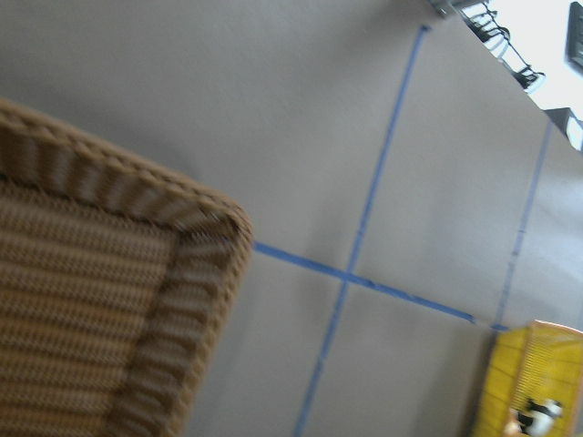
Q: Which is closer: the spot at (564, 376), the spot at (476, 175)?
A: The spot at (476, 175).
Q: Please tell me whether the spot at (8, 212) or the spot at (558, 327) is farther from the camera.
A: The spot at (558, 327).
Q: In terms of distance to the camera, which is greater: the spot at (425, 268) or the spot at (76, 341)?
A: The spot at (425, 268).
Q: How far is it from the spot at (564, 376) over to the spot at (380, 73)?
A: 0.745 m.
